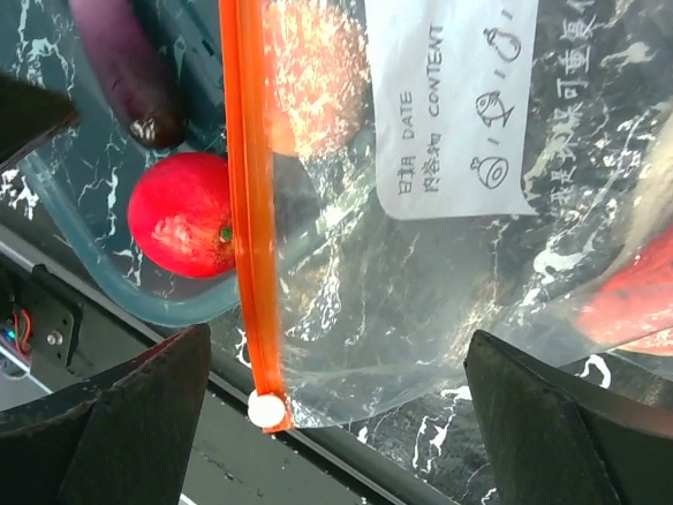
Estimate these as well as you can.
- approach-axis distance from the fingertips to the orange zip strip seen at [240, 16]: 42 mm
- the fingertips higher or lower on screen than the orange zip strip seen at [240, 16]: lower
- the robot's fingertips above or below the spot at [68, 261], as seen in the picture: below
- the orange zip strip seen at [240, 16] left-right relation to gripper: left
